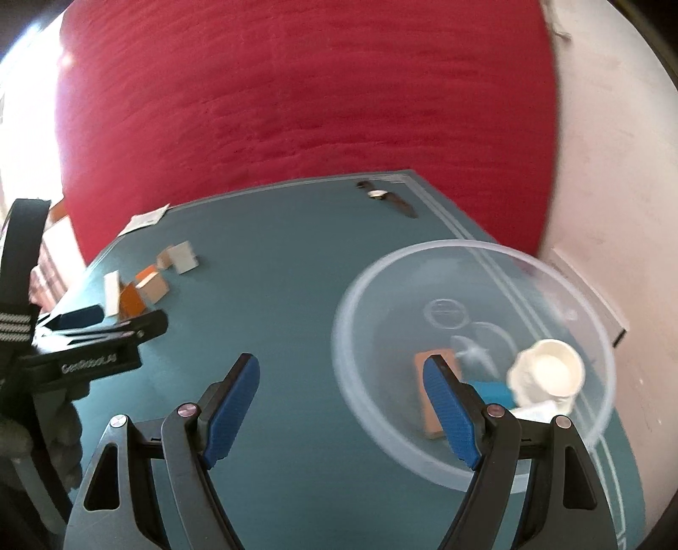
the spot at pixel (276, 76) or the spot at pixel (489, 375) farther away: the spot at pixel (276, 76)
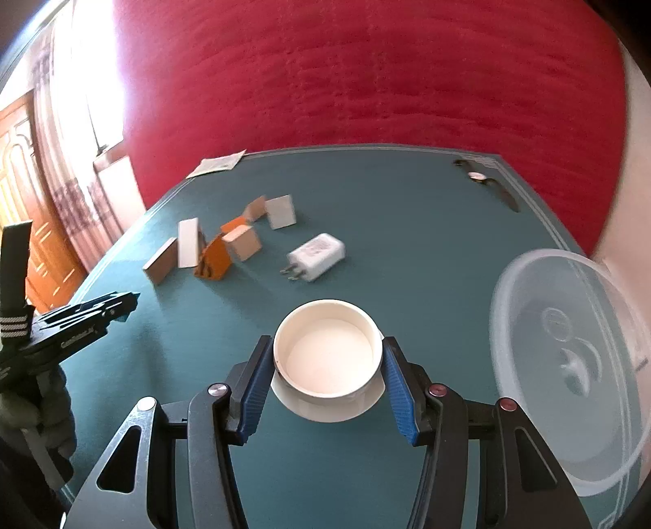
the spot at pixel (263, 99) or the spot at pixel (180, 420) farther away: the spot at pixel (263, 99)
